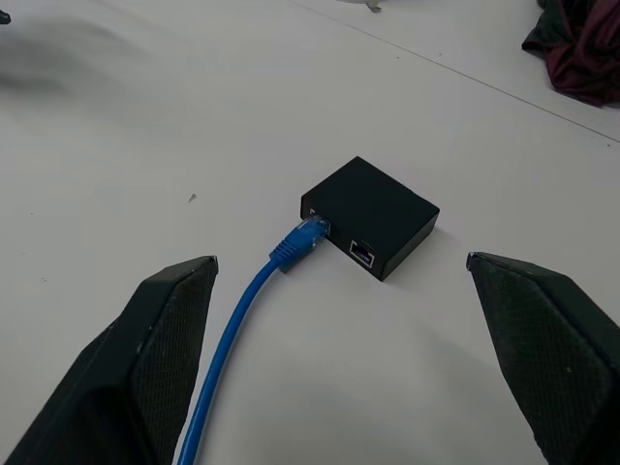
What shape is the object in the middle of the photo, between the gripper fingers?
It is a flat rectangular box.
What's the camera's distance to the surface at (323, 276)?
180 mm
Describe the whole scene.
Two dark gripper fingers reach in from the lower left and lower right over a white surface. Between them is a small black box with a blue network cable plugged into one port and another port left empty. Some dark red and dark green fabric lies in the top right corner, and a thin dark line crosses the surface near the top.
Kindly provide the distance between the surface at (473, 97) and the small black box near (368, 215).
163 mm
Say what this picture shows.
A black box with network ports sits on a white surface with a blue cable plugged into it, and two dark gripper fingers are in front.
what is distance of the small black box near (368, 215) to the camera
181 mm
